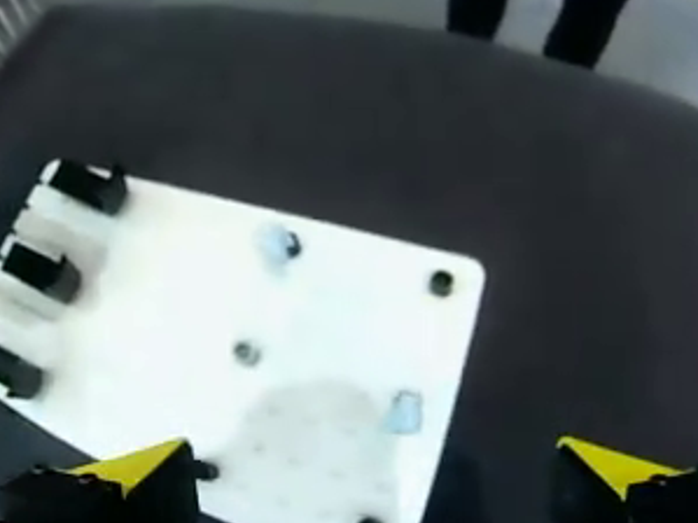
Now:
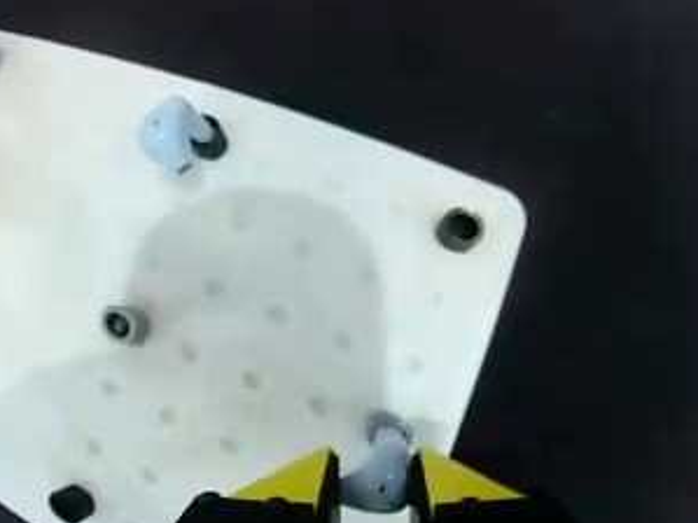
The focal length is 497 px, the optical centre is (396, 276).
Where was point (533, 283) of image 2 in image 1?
[494, 315]
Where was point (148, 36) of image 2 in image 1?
[240, 182]
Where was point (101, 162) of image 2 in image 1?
[222, 262]
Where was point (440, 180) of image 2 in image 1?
[427, 256]
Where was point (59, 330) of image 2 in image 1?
[199, 362]
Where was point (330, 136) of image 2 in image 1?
[362, 240]
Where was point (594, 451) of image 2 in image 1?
[551, 419]
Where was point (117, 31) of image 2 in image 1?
[218, 179]
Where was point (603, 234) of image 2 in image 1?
[540, 280]
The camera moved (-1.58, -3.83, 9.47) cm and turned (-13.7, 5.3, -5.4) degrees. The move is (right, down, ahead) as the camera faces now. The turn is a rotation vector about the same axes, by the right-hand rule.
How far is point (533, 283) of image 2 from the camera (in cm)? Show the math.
Same point in image 1: (494, 315)
Lens distortion: small
With the camera's turn undone = (494, 315) rotated by (13.7, -5.3, 5.4) degrees = (449, 203)
Shift in x = 449 − 533 = -84 px
Pixels from centre = 449 − 396 = 53 px
Depth = (focal length × move right − pixels from centre × move ahead) ÷ shift = (497 × (-1.58) − 53 × 9.47) ÷ (-84) = (-785.26 − 501.91) ÷ (-84) = -1287.17 ÷ (-84) = 15.3 cm
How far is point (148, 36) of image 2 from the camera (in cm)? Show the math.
Same point in image 1: (240, 182)
Lens distortion: too large to triangulate
Depth ≈ 15.0 cm
